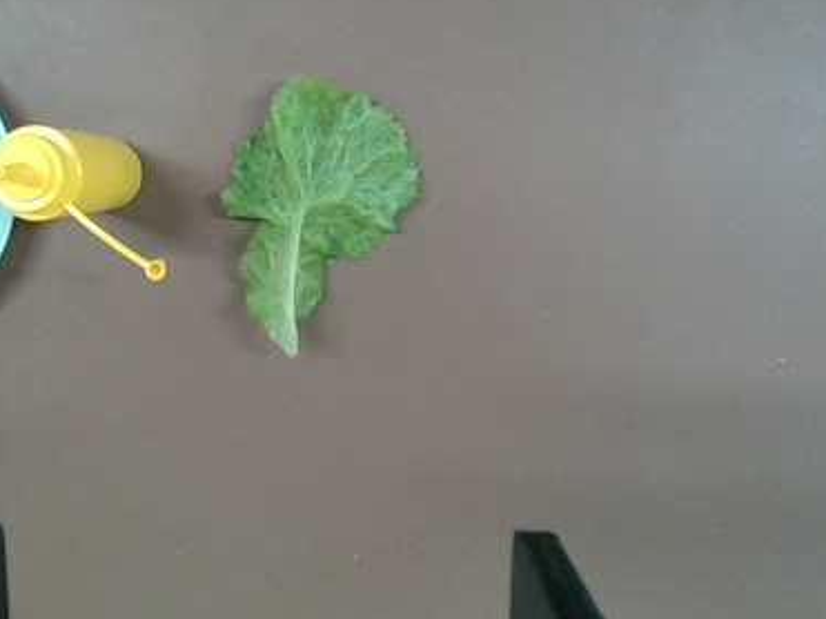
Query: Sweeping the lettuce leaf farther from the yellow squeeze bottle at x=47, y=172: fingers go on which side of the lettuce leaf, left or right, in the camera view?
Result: left
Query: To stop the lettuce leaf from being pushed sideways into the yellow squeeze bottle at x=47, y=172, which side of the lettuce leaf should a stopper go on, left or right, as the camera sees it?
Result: left
